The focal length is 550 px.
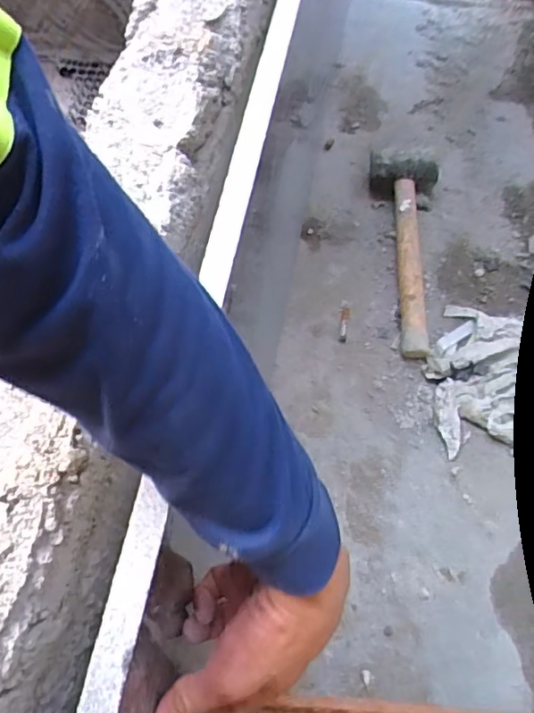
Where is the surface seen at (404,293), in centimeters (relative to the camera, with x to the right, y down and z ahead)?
(18.4, -8.4, 73.8)

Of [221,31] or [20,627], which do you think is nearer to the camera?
[20,627]

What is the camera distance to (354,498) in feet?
2.11

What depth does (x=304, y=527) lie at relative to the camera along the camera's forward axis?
0.26 metres

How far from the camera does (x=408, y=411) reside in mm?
688

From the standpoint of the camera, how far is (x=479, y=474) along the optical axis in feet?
2.14

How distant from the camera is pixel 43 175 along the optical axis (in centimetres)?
16.3

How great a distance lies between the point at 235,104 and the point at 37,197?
1.225 feet

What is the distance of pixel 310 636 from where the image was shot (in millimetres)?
298

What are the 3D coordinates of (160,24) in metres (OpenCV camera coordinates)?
(-0.092, -0.287, 0.478)

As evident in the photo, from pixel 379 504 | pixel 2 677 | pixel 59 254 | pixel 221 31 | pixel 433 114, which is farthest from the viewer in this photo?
pixel 433 114

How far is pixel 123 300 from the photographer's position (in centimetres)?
18.3

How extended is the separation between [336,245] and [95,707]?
681 mm

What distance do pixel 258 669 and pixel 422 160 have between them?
70.5 centimetres

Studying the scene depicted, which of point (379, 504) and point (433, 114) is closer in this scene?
point (379, 504)

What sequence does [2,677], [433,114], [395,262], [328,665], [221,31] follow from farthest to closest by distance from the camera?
1. [433,114]
2. [395,262]
3. [328,665]
4. [221,31]
5. [2,677]

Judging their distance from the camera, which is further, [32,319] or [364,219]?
[364,219]

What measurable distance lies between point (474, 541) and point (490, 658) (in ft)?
0.38

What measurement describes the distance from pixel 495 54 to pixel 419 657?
993mm

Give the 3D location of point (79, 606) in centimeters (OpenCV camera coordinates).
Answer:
(-11.7, 15.5, 34.4)

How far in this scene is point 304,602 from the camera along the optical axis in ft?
0.96

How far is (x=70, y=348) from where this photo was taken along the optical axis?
0.608 ft

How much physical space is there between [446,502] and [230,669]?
0.41m
